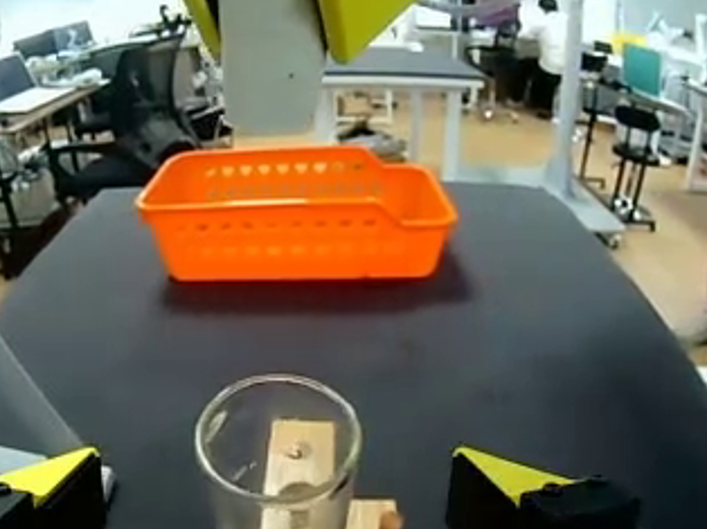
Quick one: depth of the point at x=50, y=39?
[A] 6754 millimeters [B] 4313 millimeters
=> [B]
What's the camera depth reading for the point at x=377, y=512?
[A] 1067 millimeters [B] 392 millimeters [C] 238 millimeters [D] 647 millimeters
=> [C]
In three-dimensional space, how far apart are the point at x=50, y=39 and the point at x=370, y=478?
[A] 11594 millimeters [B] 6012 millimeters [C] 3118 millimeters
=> [B]
